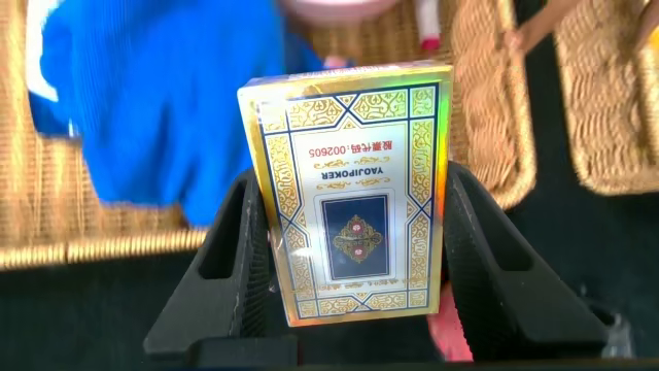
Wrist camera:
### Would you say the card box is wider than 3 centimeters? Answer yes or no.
Yes.

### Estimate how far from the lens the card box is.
The range from the camera to the card box is 10.1 centimeters.

